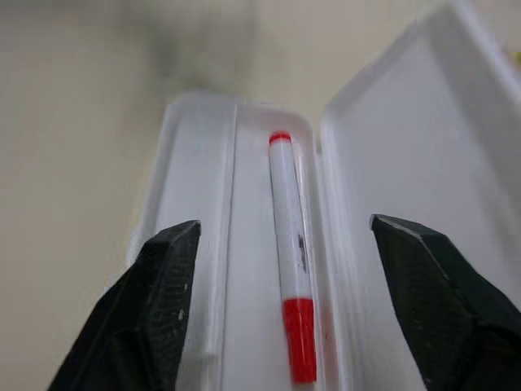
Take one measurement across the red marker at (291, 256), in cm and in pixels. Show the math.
True size: about 1.4 cm
Edge pixels: (278, 258), (306, 255)
Size in pixels = sqrt((306 - 278)^2 + (258 - 255)^2) = 28 px
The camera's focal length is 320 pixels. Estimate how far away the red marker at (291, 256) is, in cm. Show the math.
Depth = focal length * true size / size in pixels = 320 * 1.4 / 28 = 16.0 cm
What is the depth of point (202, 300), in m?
0.14
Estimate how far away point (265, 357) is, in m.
0.14
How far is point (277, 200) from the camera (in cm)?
17.8
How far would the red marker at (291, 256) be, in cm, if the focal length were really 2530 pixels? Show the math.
Depth = focal length * true size / size in pixels = 2530 * 1.4 / 28 = 126.5 cm
